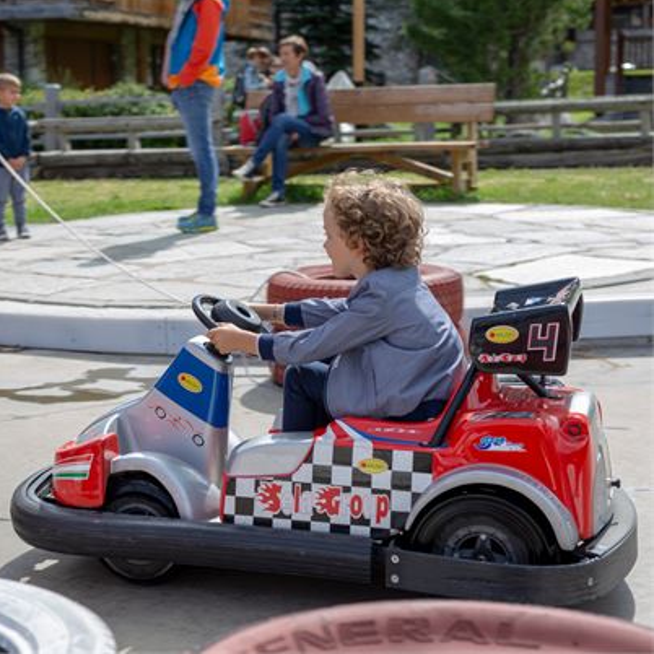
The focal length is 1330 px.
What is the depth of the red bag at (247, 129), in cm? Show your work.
Opposite edges: (248, 110), (248, 145)
Real span ~ 35.9 cm
Apparent span = 145 - 110 = 35 px
Depth = focal length * real span / apparent span = 1330 * 35.9 / 35 = 1364.2 cm
